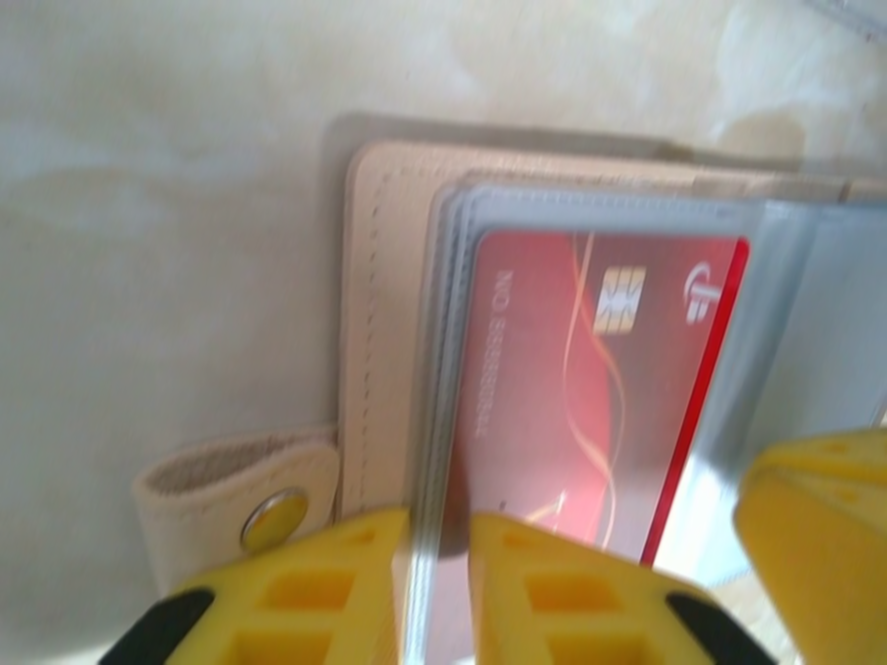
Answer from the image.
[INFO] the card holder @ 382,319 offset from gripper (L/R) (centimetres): left: 0.9
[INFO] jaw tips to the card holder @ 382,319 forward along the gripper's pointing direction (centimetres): 0.6
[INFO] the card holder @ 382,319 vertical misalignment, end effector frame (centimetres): up: 3.8
